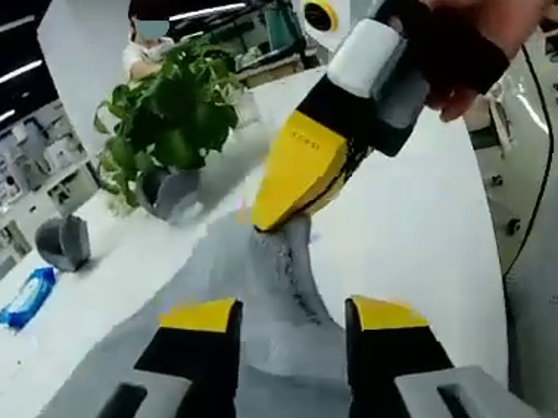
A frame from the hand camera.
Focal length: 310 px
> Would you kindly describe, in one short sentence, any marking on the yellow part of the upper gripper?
It has a short line of small, dark lettering on it.
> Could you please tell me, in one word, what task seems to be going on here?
Gripping
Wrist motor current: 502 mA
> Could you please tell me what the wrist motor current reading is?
It is 502 mA.
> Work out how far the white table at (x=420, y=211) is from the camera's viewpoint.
32.5 cm.
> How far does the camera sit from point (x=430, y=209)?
32.0 cm.
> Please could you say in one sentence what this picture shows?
Yellow-and-black gripper jaws are near grey fabric on a white surface, with a leafy green plant, a blue packet and a person in the background.
